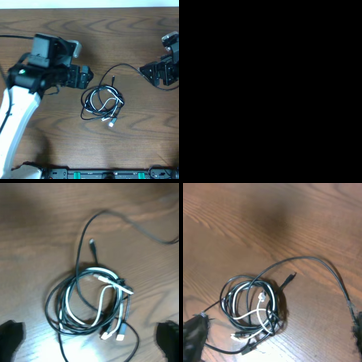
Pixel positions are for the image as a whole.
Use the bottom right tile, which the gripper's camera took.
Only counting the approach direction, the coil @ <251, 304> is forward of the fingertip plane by 24.3 cm.
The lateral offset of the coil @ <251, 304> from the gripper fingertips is 6.1 cm left.
